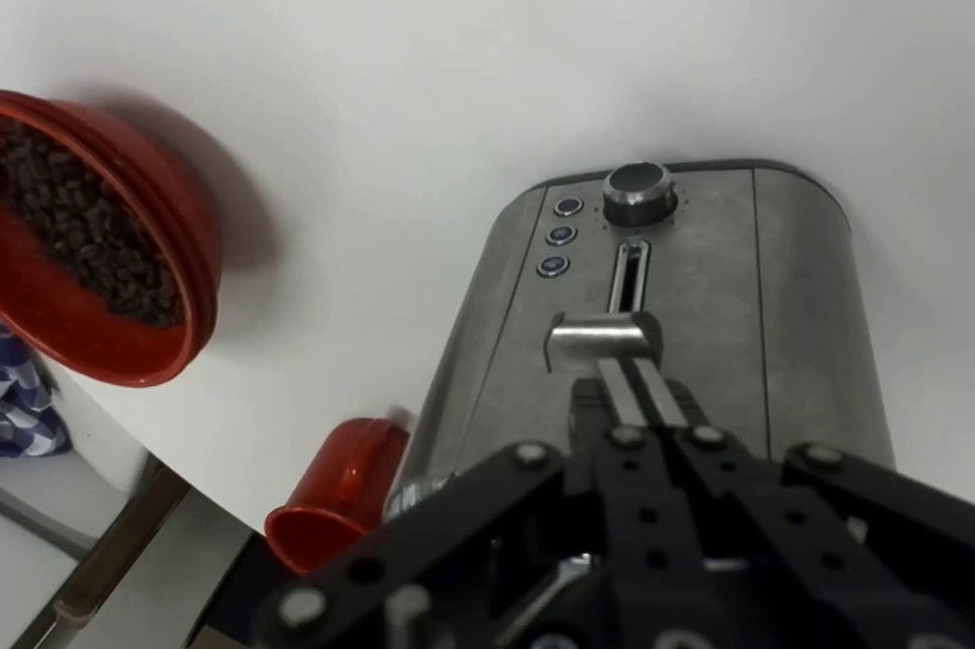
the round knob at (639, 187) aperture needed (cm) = 2.5
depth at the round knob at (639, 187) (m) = 0.248
